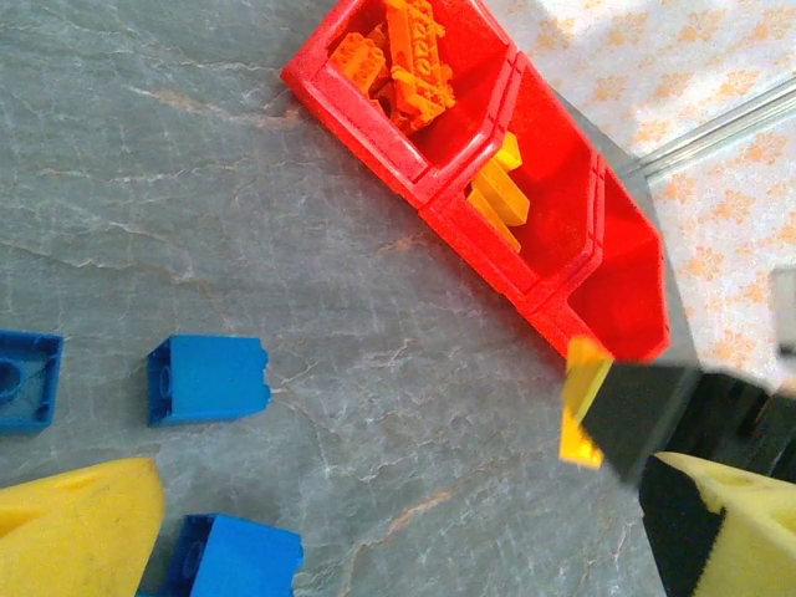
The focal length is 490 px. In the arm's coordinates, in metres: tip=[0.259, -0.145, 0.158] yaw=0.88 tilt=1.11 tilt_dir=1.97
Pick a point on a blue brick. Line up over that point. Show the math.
Blue brick: at (205, 378)
Going straight down, the gripper lands at: (147, 511)
Gap right in the picture ≈ 0.002 m
Gap up in the picture ≈ 0.047 m
Picture right, in the arm's axes = (cos(yaw), sin(yaw)) = (cos(0.88), sin(0.88)) = (0.637, 0.771)
Picture up, in the arm's axes = (-sin(yaw), cos(yaw)) = (-0.771, 0.637)
Move = gap right * picture right + gap up * picture up = 0.002 * (0.637, 0.771) + 0.047 * (-0.771, 0.637) = (-0.035, 0.031) m
Goal = tip + move = (0.259, -0.145) + (-0.035, 0.031) = (0.224, -0.114) m
Distance to move = sqrt((-0.035)^2 + 0.031^2) = 0.047 m
Already lined up (within 0.02 m)? 0.047 >= 0.02, so no
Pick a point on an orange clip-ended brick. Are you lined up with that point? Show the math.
Orange clip-ended brick: at (357, 56)
Going straight down, the gripper lands at: (147, 511)
Gap right in the picture ≈ 0.065 m
Gap up in the picture ≈ 0.287 m
Picture right, in the arm's axes = (cos(yaw), sin(yaw)) = (cos(0.88), sin(0.88)) = (0.637, 0.771)
Picture up, in the arm's axes = (-sin(yaw), cos(yaw)) = (-0.771, 0.637)
Move = gap right * picture right + gap up * picture up = 0.065 * (0.637, 0.771) + 0.287 * (-0.771, 0.637) = (-0.180, 0.233) m
Goal = tip + move = (0.259, -0.145) + (-0.180, 0.233) = (0.079, 0.088) m
Distance to move = sqrt((-0.180)^2 + 0.233^2) = 0.294 m
Lined up (within 0.02 m)? 0.294 >= 0.02, so no
